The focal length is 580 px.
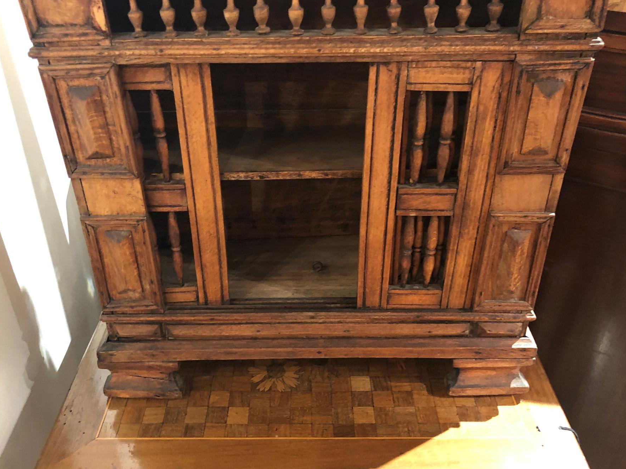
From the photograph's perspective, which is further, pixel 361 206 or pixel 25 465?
pixel 25 465

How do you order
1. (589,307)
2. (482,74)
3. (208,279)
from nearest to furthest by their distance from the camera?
1. (482,74)
2. (208,279)
3. (589,307)

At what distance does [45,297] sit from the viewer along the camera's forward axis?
1394mm

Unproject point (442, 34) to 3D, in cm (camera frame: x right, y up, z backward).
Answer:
(20, 31, -90)

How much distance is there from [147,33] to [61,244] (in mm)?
766

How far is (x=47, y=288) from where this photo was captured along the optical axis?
4.62 feet

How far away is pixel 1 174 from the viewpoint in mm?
1216

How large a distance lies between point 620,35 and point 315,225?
2.47 ft

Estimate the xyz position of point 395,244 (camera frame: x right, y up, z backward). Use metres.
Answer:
(0.16, -0.02, -1.11)

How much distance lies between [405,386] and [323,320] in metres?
0.27

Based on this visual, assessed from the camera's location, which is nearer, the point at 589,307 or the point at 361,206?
the point at 361,206

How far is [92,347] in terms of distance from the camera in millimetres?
1371

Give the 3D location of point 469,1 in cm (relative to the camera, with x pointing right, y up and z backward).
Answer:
(30, 45, -112)

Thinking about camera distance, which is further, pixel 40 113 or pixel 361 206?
pixel 40 113

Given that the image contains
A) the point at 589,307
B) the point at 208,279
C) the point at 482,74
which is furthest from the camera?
the point at 589,307

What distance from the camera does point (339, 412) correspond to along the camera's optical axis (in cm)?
118

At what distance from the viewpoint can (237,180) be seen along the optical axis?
1.40 m

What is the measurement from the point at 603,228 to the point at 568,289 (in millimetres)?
178

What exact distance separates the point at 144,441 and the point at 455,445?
1.99 feet

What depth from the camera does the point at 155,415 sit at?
3.85 ft

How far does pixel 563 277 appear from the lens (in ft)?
4.46

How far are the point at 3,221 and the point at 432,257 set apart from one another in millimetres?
896

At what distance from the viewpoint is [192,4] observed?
114cm
